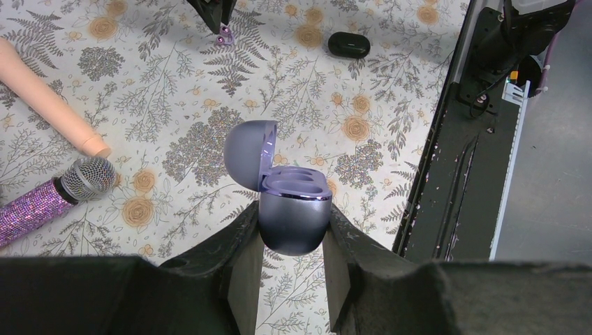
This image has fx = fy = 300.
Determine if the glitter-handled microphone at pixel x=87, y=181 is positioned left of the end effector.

yes

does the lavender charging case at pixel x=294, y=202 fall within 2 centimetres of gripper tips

no

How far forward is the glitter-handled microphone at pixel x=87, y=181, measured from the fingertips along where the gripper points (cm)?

13.3 centimetres

